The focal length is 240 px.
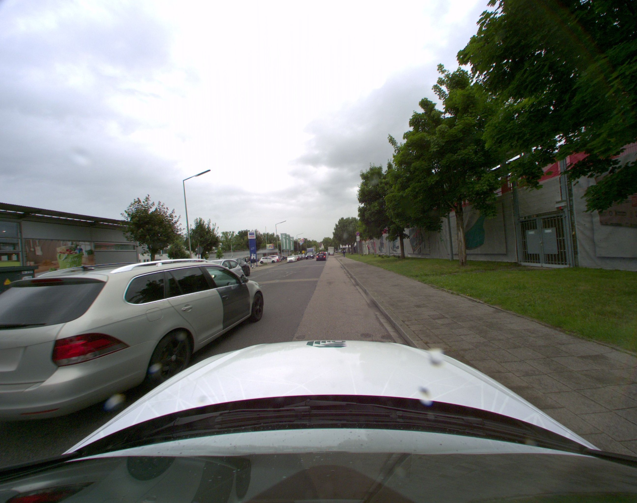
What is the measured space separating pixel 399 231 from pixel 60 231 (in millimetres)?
23510

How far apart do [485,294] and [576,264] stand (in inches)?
228

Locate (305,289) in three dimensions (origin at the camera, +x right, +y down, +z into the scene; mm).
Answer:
(-700, 1566, 9546)

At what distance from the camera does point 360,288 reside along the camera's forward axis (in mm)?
9629

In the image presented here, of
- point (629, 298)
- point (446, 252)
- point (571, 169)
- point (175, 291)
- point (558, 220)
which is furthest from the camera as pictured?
point (446, 252)

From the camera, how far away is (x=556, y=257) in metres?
9.14

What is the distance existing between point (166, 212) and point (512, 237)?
2304 centimetres

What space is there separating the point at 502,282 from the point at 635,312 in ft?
10.3

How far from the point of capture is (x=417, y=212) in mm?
12397

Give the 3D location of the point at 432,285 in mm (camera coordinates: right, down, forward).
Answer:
(3628, 1167, 7917)

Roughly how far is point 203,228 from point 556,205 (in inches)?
1152

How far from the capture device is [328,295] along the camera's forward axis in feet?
26.8

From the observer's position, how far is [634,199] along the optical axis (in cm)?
663

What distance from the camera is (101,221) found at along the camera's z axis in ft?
55.5

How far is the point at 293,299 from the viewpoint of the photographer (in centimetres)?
763

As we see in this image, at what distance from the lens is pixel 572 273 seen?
22.7 feet

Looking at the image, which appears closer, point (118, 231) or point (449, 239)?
point (449, 239)

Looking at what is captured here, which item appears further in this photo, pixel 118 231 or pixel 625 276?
pixel 118 231

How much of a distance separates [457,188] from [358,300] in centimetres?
755

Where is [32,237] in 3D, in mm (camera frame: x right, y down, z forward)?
(-16423, -728, 13472)

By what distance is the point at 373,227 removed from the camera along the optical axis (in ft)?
71.6

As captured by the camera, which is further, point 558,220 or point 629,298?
point 558,220

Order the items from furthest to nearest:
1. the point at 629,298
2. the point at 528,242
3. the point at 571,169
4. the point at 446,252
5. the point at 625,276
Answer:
the point at 446,252 → the point at 528,242 → the point at 625,276 → the point at 571,169 → the point at 629,298
